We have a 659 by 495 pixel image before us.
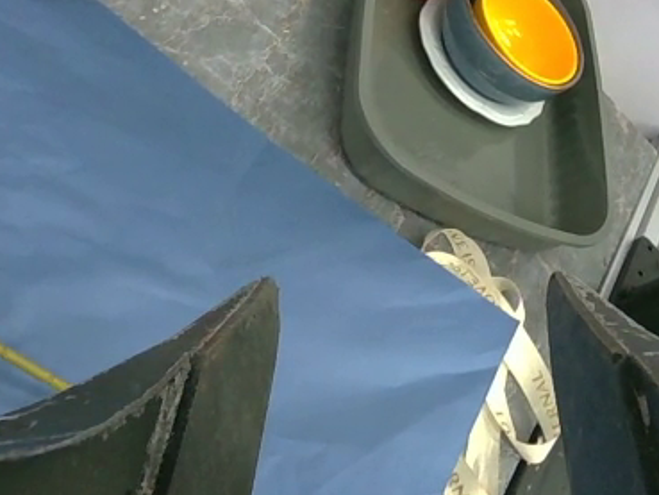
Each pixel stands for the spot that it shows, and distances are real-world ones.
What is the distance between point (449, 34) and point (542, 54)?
9.1cm

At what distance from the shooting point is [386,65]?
59.1cm

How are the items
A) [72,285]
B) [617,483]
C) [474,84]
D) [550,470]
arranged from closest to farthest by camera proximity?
[617,483], [72,285], [550,470], [474,84]

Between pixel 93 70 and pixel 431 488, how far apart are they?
333 mm

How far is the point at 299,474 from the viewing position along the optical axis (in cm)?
41.9

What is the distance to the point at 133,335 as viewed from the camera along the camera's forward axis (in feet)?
1.333

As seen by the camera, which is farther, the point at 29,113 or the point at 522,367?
the point at 522,367

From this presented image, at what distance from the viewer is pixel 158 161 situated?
0.454 m

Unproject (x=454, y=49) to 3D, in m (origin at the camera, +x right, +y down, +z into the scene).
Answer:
(0.108, -0.172, 0.589)

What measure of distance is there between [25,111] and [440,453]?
0.320 meters

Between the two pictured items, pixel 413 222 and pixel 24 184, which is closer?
pixel 24 184

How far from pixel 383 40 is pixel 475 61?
0.084 meters

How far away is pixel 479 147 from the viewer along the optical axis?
606 mm

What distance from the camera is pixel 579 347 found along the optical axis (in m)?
0.113

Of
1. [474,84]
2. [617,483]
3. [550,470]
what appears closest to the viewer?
[617,483]

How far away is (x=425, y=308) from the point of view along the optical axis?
480 mm

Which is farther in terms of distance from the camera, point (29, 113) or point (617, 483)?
point (29, 113)

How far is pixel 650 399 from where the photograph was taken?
0.080 m

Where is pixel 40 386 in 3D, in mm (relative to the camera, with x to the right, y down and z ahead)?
(-143, 69, 375)

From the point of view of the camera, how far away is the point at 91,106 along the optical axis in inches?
17.57

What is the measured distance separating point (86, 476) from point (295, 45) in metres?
0.517

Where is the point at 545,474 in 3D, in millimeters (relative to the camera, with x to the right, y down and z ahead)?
(158, 165, 504)

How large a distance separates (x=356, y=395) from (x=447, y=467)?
7.1 cm
